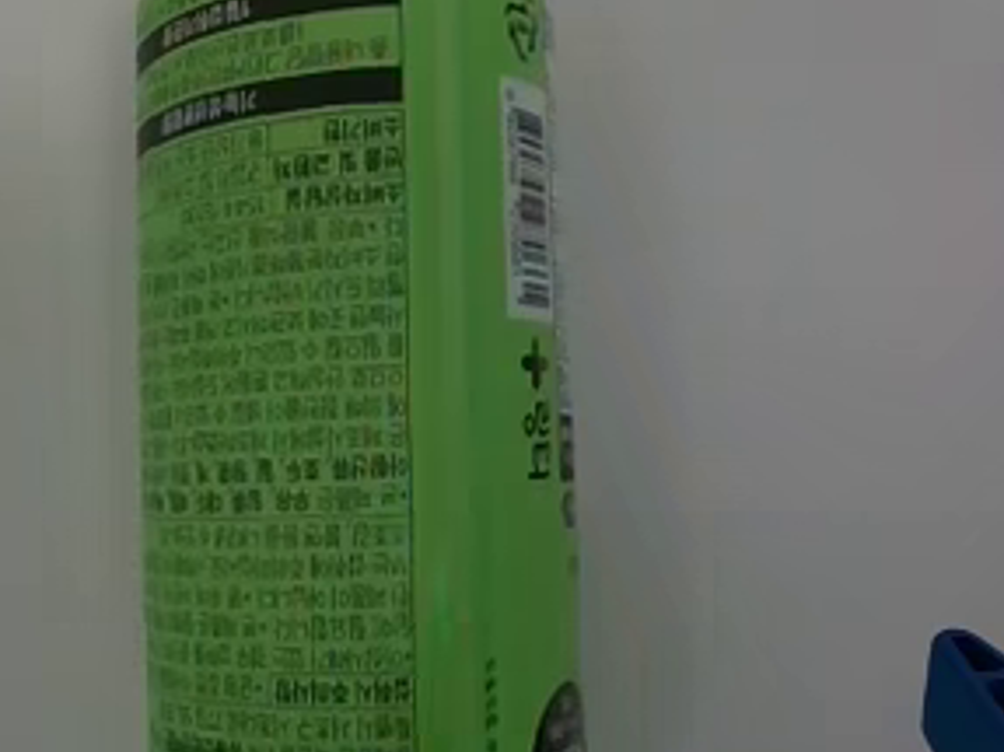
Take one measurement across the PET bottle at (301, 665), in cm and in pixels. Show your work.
True span ≈ 5.9 cm
Edges: (147, 670), (577, 657)
Apparent span = √((577 - 147)² + (670 - 657)²) = 430 px
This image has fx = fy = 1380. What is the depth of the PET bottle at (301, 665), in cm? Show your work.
Distance from the camera = focal length × true span / apparent span = 1380 × 5.9 / 430 = 18.9 cm
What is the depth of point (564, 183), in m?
0.236
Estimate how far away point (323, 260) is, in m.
0.178
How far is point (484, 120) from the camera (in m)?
0.185
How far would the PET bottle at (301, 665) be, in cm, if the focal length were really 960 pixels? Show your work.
Distance from the camera = focal length × true span / apparent span = 960 × 5.9 / 430 = 13.2 cm
